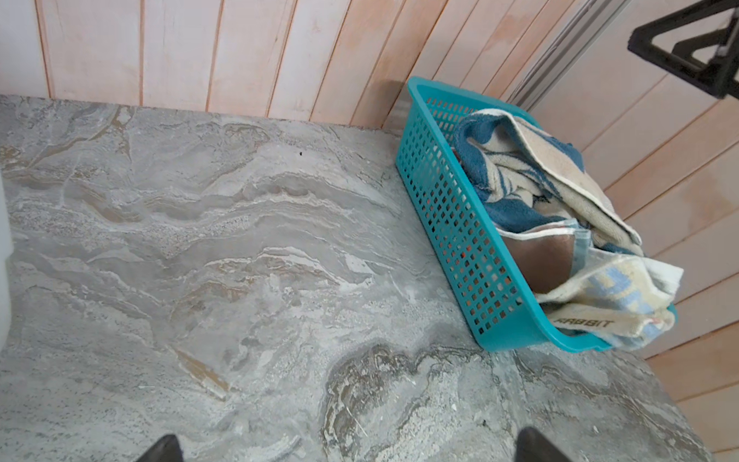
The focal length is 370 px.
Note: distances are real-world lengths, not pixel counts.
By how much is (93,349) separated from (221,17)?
0.308m

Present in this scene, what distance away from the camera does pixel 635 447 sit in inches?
17.49

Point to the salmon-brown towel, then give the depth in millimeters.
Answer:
(535, 261), 380 millimeters

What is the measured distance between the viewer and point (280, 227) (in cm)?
37.7

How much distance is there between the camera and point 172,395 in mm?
249

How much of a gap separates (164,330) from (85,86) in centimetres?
25.2

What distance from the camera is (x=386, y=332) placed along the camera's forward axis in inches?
14.41

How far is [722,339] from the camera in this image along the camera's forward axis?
0.550 m

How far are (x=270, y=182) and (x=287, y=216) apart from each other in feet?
0.146

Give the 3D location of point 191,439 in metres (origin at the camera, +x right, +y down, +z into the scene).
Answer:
(-0.122, 0.132, 0.239)

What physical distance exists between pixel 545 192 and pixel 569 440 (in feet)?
0.841

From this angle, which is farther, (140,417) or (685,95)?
(685,95)

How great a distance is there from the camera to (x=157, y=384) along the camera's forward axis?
247mm

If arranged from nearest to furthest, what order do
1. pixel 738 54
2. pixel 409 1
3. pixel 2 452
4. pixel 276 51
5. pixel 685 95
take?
pixel 2 452, pixel 738 54, pixel 276 51, pixel 409 1, pixel 685 95

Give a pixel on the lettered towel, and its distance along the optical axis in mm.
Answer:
(612, 288), 323 mm

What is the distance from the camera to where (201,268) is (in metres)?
0.311

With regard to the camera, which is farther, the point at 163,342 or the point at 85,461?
the point at 163,342

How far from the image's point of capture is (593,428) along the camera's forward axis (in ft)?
1.406

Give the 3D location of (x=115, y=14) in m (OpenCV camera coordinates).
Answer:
(-0.229, -0.182, 0.321)
